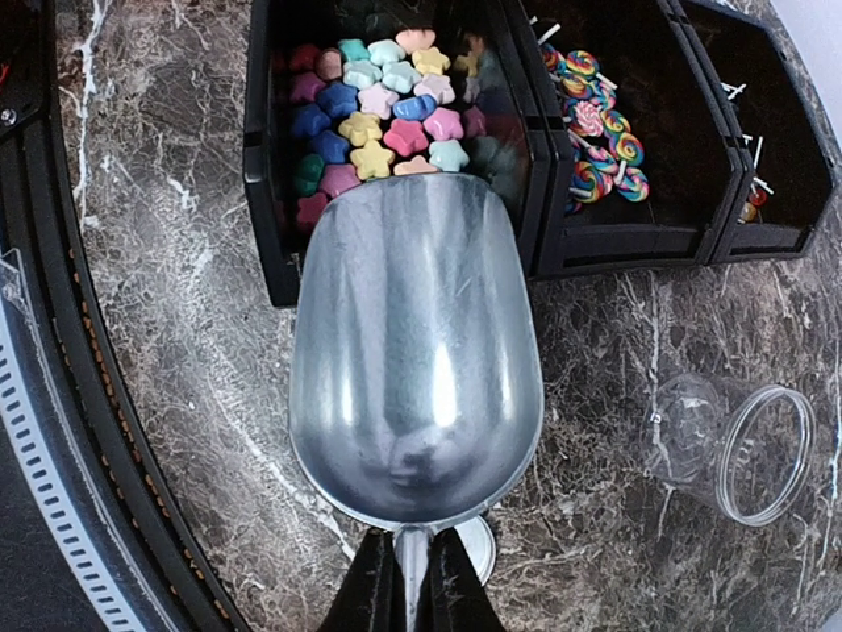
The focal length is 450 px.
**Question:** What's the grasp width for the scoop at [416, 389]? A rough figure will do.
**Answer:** 6 centimetres

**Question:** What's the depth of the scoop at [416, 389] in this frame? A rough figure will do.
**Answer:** 10 centimetres

